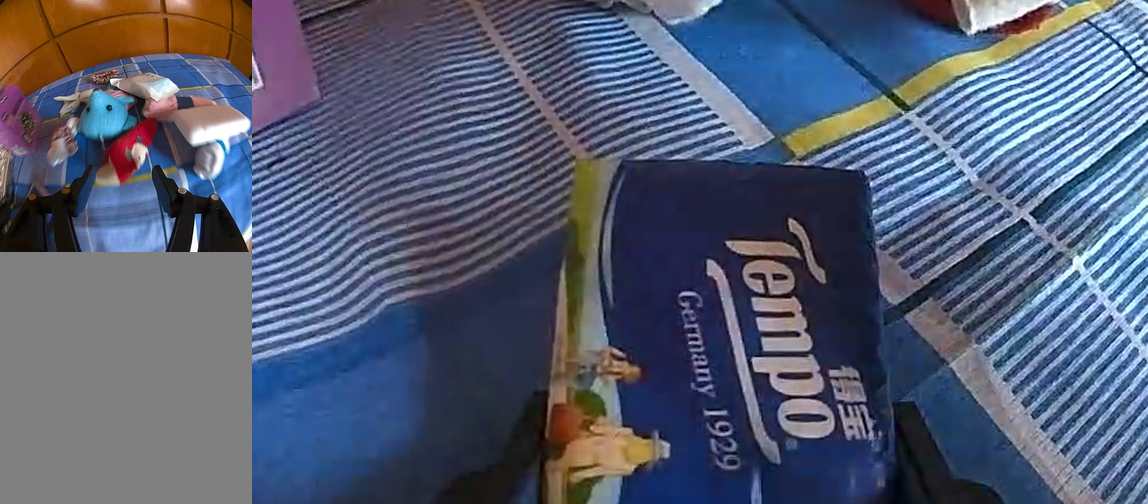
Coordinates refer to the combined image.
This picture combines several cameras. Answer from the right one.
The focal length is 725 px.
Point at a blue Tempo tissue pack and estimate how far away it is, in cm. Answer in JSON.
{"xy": [719, 369], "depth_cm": 10.1}
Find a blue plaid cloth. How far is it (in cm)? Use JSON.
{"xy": [1137, 250], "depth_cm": 15.9}
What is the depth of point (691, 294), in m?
0.107
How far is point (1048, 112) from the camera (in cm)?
18.5
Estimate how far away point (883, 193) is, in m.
0.161
